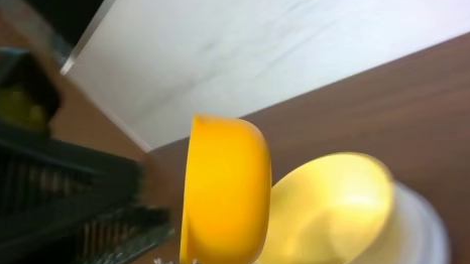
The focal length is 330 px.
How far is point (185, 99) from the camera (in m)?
0.806
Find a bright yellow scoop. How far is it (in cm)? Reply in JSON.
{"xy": [225, 216], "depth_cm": 10.7}
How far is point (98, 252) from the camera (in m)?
0.164
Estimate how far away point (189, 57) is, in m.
0.694
